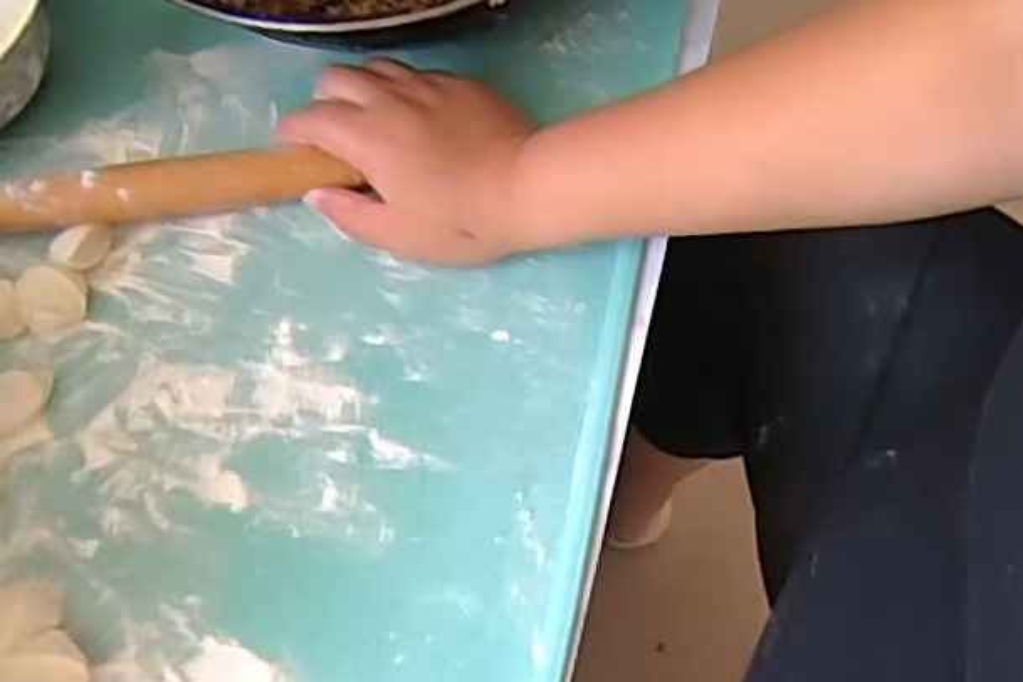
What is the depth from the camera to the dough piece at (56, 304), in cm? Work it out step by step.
Edges: (16, 298), (88, 298)
True size across the line of sight ~ 3.1 cm
Size in the image = 88 - 16 = 72 px
Focal length ~ 1020 px
Depth = focal length * true size / size in the image = 1020 * 3.1 / 72 = 43.9 cm
